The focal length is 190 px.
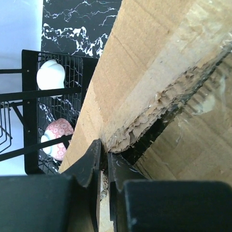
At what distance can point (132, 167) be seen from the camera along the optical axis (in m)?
0.087

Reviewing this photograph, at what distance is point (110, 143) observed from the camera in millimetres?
117

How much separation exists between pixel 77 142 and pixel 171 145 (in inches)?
4.41

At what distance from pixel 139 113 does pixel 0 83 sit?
56.6 cm

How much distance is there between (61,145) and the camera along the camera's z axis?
0.453m

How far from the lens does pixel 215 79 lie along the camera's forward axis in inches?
3.08

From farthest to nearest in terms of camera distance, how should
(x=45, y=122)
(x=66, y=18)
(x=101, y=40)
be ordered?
(x=45, y=122), (x=66, y=18), (x=101, y=40)

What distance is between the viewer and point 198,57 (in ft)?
0.249

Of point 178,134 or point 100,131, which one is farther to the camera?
point 100,131

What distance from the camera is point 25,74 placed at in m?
0.534

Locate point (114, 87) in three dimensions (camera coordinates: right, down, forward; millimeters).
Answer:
(-1, -18, 122)

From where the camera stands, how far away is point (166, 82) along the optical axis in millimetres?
87

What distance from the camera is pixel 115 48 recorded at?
121mm

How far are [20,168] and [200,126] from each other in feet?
2.532

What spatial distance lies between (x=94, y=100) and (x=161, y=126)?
64 mm

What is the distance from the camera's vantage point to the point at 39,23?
56.0 cm

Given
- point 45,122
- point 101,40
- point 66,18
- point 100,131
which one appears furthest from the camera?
point 45,122

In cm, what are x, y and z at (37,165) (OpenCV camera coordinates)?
(-28.3, 17.8, 66.0)

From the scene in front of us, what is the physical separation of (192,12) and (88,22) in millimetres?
389

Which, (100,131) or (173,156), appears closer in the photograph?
(173,156)

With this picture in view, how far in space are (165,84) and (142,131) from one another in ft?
0.089

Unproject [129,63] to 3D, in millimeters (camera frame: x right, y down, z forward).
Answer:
(8, -31, 111)

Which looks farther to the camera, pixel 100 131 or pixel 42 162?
pixel 42 162
